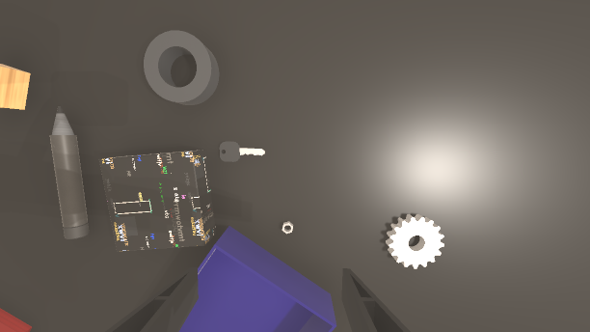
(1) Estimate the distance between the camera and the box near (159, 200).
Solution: Approximately 19.6 cm.
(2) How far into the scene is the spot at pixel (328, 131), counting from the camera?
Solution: 21.5 cm or so.
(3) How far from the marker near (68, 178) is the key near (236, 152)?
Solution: Estimated: 15.2 cm.
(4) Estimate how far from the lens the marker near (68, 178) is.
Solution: Depth: 20.8 cm.
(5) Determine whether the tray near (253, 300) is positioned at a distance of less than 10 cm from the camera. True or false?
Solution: False
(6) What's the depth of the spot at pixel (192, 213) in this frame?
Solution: That's 19.7 cm.
